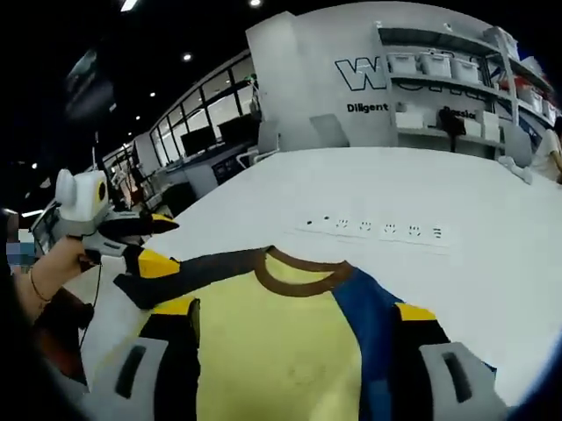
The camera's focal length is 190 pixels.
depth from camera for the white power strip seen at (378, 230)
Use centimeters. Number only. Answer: 27.7
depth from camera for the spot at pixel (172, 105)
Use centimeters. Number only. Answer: 355.8
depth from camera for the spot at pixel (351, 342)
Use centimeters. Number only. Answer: 14.1
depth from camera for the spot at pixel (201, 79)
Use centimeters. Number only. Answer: 282.7
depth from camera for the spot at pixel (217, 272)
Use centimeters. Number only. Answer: 27.3
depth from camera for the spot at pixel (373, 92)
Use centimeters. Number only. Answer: 172.2
